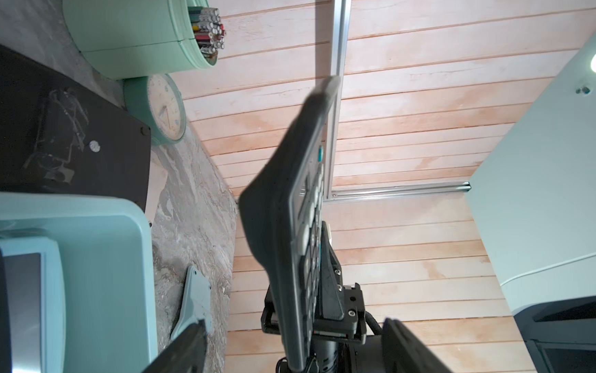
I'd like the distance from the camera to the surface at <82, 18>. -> 286mm.
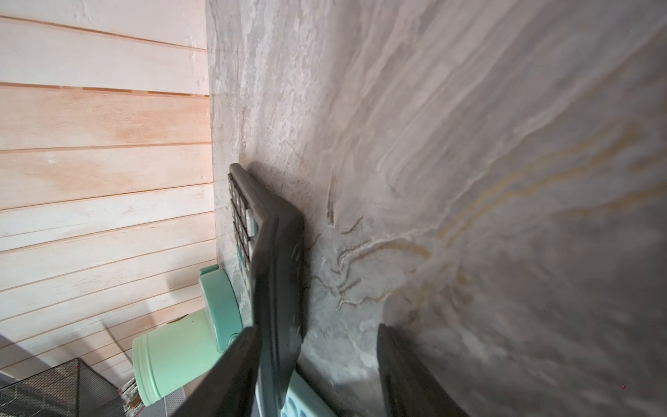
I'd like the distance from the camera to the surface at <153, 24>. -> 221mm.
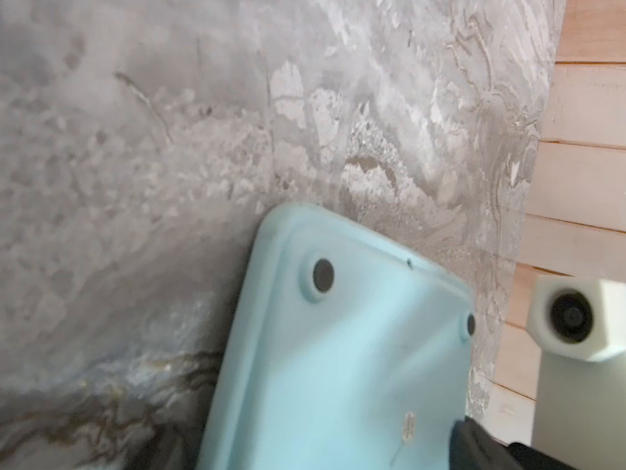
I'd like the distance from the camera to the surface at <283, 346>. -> 97mm.
